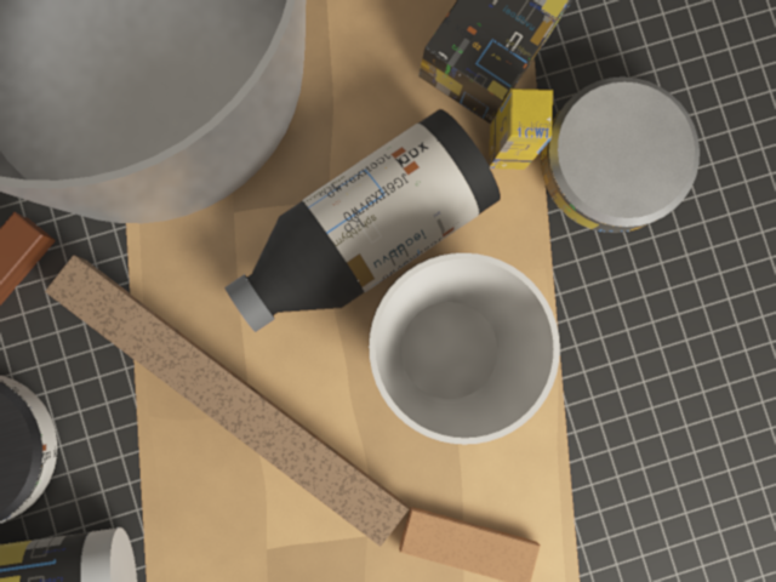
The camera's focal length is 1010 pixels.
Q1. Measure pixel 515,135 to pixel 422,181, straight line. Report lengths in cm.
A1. 5.5 cm

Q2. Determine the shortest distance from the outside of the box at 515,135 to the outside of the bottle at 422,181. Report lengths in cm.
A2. 1.2 cm

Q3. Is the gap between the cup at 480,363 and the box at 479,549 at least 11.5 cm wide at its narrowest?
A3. no

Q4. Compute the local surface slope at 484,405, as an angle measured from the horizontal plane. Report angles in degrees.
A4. 77°

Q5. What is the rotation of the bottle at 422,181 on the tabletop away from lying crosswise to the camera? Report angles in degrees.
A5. 34°

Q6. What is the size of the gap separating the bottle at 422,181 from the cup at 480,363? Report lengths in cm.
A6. 1.5 cm

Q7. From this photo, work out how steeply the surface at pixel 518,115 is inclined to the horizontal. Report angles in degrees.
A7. 2°

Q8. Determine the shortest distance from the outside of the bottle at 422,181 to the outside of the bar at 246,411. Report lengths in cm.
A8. 2.7 cm

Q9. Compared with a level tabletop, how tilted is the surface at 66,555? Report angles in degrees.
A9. 47°

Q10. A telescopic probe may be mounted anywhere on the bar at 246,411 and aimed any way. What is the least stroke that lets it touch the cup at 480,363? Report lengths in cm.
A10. 4.8 cm

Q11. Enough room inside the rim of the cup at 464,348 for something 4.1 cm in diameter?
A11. yes

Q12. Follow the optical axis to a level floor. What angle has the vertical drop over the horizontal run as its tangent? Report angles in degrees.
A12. 86°

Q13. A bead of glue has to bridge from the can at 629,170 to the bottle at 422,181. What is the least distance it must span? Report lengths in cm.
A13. 3.3 cm

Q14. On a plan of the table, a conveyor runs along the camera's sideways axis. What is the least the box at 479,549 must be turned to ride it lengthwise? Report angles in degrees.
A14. 16°

